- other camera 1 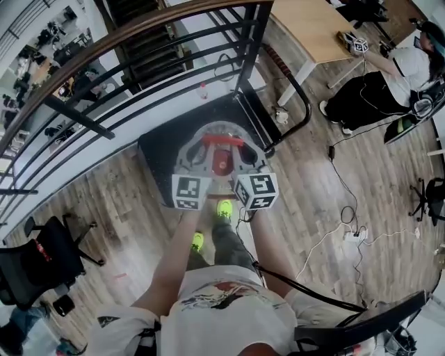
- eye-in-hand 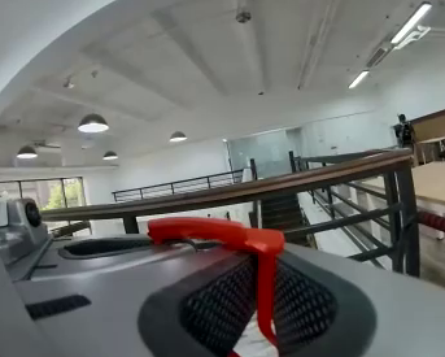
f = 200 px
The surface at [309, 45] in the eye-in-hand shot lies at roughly 11ft from the camera.
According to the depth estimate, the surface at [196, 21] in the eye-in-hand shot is 9ft from the camera.
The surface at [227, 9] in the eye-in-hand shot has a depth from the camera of 8ft.
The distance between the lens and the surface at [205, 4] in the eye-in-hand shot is 8ft.
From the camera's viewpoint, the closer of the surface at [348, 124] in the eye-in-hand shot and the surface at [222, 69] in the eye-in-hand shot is the surface at [222, 69] in the eye-in-hand shot.
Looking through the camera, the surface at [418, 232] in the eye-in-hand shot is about 2ft away.
